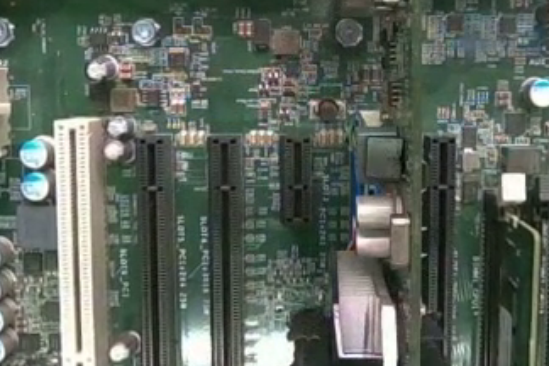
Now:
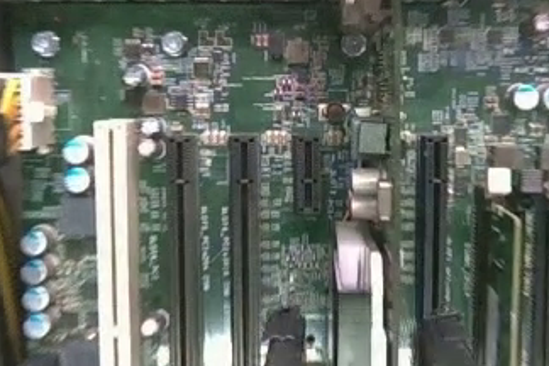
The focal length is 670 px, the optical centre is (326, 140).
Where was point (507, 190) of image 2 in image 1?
[522, 198]
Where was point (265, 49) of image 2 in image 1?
[248, 39]
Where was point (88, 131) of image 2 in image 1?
[48, 131]
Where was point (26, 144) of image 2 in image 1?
out of view
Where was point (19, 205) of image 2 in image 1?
out of view
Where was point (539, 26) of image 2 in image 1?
out of view
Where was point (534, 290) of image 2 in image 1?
out of view
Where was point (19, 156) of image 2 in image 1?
out of view
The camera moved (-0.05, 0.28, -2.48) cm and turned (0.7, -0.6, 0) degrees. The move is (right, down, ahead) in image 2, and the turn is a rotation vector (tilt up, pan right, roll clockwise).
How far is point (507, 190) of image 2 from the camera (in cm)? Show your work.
In image 1: (522, 198)
Lens distortion: small
With the camera's turn undone = (522, 198) rotated by (-0.7, 0.6, 0) degrees = (530, 206)
Parallax in x = 530 - 507 = 23 px
Pixels from centre = 530 - 326 = 204 px
Depth = (focal length · move right - pixels from centre · move ahead) / parallax = (670 · (-0.05) - 204 · (-2.48)) / 23 = (-33.5 - (-505.92)) / 23 = 472.42 / 23 = 20.5 cm
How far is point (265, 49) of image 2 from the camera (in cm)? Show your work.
In image 1: (248, 39)
Lens distortion: small
With the camera's turn undone = (248, 39) rotated by (-0.7, 0.6, 0) degrees = (255, 47)
Parallax in x = 255 - 265 = -10 px
Pixels from centre = 255 - 326 = -71 px
Depth = (focal length · move right - pixels from centre · move ahead) / parallax = (670 · (-0.05) - (-71) · (-2.48)) / (-10) = (-33.5 - 176.08) / (-10) = -209.58 / (-10) = 21.0 cm
